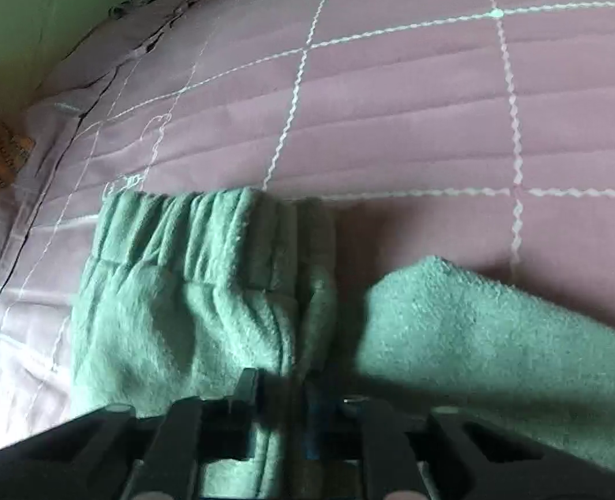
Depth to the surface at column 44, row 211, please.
0.52 meters
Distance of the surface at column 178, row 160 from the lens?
0.37 meters
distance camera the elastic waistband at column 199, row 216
0.18 meters
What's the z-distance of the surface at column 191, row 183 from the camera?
0.34 meters
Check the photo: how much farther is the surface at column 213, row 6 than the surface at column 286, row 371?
0.47 meters
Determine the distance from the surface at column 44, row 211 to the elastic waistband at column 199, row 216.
0.47 meters
